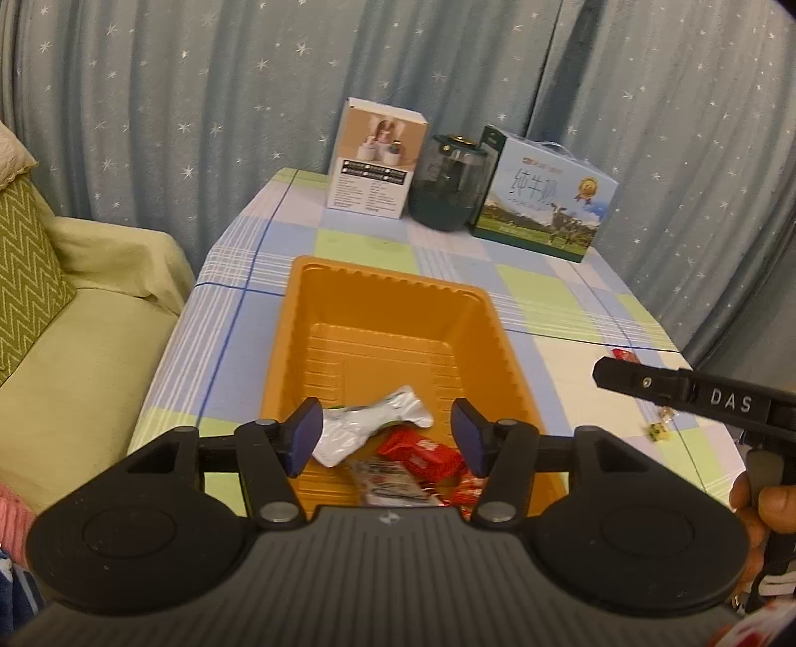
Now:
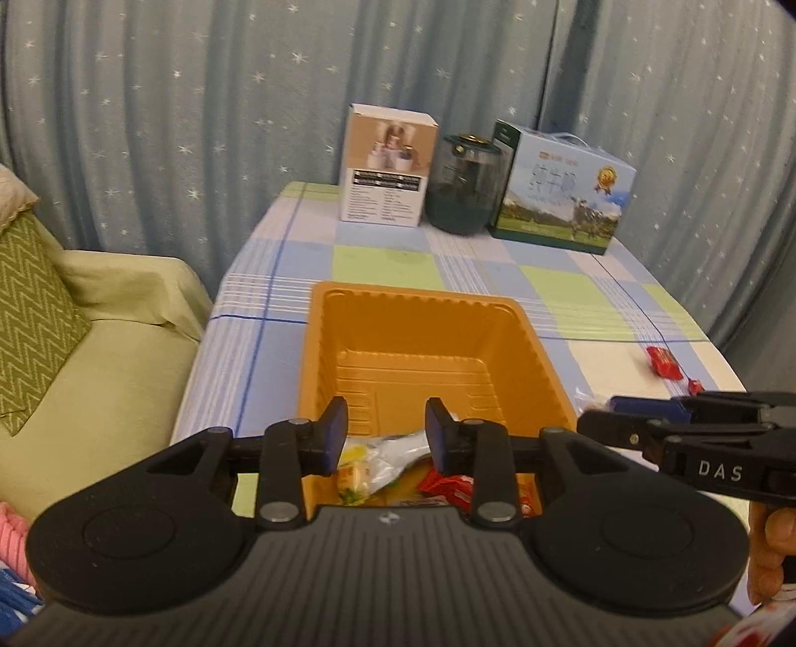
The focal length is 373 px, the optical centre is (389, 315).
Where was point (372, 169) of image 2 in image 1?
[361, 161]
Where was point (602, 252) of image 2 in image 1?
[579, 259]
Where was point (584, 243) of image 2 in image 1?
[561, 249]
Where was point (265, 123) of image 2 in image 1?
[263, 109]
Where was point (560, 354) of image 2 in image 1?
[525, 346]
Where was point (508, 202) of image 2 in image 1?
[489, 203]
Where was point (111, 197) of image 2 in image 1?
[107, 169]
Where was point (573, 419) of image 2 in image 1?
[531, 405]
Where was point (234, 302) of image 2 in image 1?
[218, 272]
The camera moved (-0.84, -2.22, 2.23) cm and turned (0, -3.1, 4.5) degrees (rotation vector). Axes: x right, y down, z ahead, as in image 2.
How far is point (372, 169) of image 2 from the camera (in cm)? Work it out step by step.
Match in image 1: (361, 161)
Lens distortion: too large to triangulate
Depth by eye ≈ 55.9 cm
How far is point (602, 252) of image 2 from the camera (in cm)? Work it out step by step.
Match in image 1: (579, 259)
Lens distortion: too large to triangulate
Depth by eye ≈ 68.9 cm
